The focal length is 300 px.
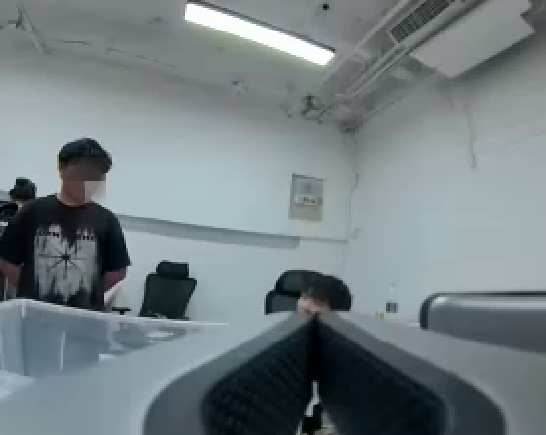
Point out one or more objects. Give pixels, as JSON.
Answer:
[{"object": "basket", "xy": [14, 339]}]

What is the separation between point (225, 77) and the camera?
294.2 cm

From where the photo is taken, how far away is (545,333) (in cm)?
10.2

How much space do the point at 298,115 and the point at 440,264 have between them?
2430 millimetres

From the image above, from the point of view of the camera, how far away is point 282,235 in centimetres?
346.3

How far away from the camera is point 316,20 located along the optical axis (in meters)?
2.371

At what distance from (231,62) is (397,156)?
6.990 ft

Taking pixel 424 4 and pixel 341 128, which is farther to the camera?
pixel 341 128

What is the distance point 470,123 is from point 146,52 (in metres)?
3.248

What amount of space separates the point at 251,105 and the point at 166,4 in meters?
1.500

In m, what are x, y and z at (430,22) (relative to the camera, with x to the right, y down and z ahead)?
(1.108, -1.363, 1.628)

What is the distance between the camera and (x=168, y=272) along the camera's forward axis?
2.919m

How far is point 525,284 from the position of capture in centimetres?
168.0

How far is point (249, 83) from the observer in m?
3.015

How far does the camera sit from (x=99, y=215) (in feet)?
4.222

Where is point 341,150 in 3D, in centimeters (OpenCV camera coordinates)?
(92.0, -88.7, 381.0)

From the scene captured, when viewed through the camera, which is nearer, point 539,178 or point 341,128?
point 539,178

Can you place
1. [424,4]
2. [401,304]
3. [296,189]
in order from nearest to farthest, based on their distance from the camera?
[424,4]
[401,304]
[296,189]
